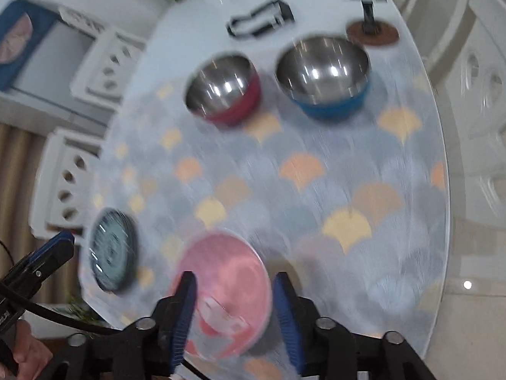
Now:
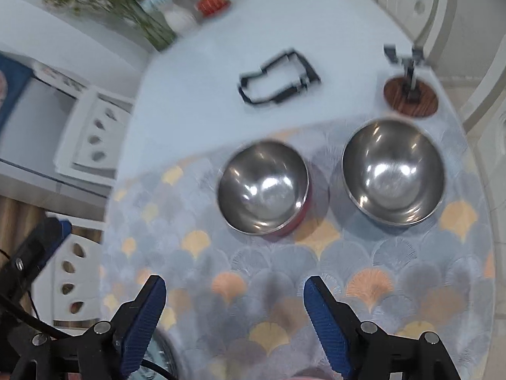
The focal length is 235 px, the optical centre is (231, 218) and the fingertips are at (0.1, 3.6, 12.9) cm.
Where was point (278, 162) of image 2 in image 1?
[236, 71]
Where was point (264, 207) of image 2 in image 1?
[220, 103]
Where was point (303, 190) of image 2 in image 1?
[247, 85]
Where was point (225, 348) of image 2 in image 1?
[175, 226]
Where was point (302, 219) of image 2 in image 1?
[249, 113]
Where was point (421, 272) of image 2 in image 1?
[354, 163]
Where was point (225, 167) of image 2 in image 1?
[196, 75]
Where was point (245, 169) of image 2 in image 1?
[211, 76]
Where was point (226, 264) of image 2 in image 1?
[188, 152]
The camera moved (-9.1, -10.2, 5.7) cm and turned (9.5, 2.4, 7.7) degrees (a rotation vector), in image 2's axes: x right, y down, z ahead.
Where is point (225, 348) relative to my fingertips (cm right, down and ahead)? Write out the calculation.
In image 1: (175, 226)
Lens distortion: too large to triangulate
Depth ≈ 30.6 cm
Right of the camera ≈ -0.8 cm
Down from the camera ≈ 18.9 cm
Offset = (right, down, depth) - fingertips = (-0.8, 18.9, 30.6) - (0.1, 3.6, 12.9) = (-0.9, 15.3, 17.7) cm
Between the fingers? no
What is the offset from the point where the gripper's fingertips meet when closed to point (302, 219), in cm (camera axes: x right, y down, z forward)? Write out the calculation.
In image 1: (249, 113)
Lens distortion: small
Without the rotation = (249, 113) rotated by (-9.5, -2.4, -7.7) degrees = (228, 156)
Disparity in x = 228 - 302 = -74 px
Pixels from centre = 228 - 231 = -3 px
Depth = (focal length · move right - pixels from centre · move ahead) / disparity = (235 · (-9.1) - (-3) · 5.7) / (-74) = (-2138.5 - (-17.1)) / (-74) = -2121.4 / (-74) = 28.7 cm
Right of the camera ≈ 8.9 cm
Down from the camera ≈ 0.1 cm
Offset = (right, down, depth) - fingertips = (8.9, 0.1, 28.7) - (0.1, 3.6, 12.9) = (8.8, -3.5, 15.8) cm
Between the fingers? no
